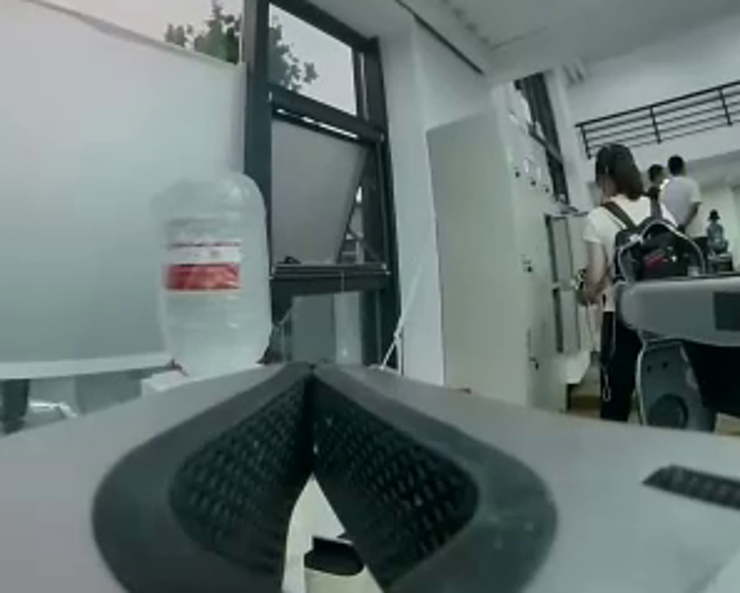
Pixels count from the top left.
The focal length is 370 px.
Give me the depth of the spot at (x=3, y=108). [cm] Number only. 69.9
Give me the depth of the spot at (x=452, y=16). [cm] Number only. 214.1
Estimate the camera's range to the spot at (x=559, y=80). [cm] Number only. 603.6
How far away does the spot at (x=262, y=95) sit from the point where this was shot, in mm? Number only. 1365
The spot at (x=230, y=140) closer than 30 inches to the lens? nope
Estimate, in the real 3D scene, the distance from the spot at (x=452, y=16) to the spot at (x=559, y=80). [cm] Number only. 530.8
